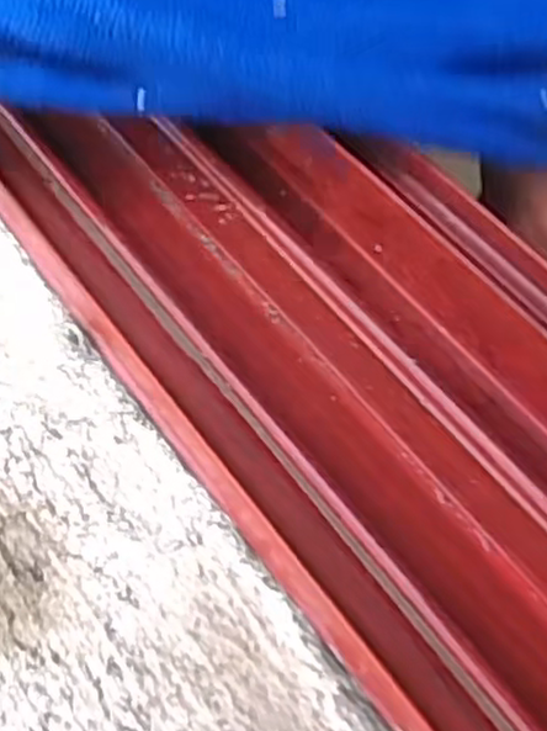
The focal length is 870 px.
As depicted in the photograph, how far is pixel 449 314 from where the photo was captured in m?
0.198

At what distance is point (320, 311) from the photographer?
0.198 m

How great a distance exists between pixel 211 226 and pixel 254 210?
0.038 ft

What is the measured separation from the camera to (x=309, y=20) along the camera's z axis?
0.616 feet

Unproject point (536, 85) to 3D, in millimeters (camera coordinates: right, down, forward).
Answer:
(55, -58, 193)

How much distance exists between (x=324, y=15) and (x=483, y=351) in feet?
0.258

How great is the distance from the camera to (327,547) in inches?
6.65

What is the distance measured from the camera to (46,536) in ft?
0.598

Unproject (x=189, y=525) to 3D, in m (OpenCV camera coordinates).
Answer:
(-0.018, 0.035, 0.183)

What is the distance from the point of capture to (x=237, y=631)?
0.558 feet

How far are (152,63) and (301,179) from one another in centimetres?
4.7

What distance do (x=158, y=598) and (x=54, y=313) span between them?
78 millimetres

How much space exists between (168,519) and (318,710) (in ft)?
0.165

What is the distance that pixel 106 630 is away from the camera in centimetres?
17.1

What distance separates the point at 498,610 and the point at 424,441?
3.6 centimetres

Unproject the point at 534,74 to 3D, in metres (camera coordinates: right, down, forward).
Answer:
(0.055, -0.061, 0.194)

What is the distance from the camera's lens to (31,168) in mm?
223

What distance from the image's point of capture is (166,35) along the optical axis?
0.186 meters
